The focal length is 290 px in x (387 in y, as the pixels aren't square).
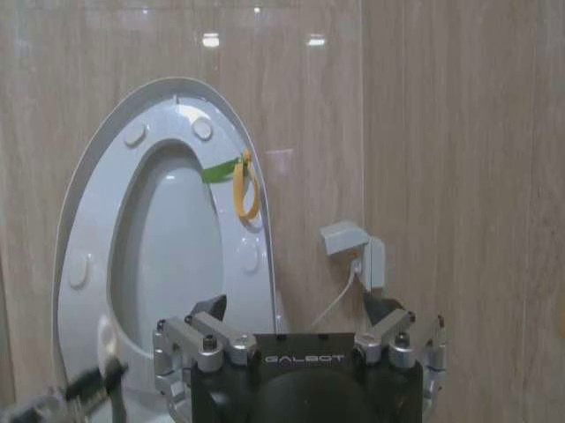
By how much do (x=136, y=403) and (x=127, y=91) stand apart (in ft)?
2.054

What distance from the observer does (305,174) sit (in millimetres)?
859

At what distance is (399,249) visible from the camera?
0.634m

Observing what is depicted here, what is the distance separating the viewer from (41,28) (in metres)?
0.770

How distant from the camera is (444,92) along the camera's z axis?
1.527 ft

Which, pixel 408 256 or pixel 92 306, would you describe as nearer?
pixel 92 306

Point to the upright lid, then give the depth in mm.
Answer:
[97,194], 530 mm

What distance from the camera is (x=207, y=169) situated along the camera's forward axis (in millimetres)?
535

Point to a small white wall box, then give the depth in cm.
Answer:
(353, 247), 74.5 cm

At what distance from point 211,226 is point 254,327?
0.178 meters

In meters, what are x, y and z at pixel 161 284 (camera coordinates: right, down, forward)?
(-0.246, 0.098, 0.559)

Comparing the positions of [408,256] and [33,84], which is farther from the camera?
[33,84]

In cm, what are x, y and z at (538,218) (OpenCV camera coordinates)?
(27.5, 0.0, 30.7)

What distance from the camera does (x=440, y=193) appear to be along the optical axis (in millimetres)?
480

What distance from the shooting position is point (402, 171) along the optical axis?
0.618m

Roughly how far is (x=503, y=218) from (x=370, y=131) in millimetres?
485

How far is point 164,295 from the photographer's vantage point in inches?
21.96

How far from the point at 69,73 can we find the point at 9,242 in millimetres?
388
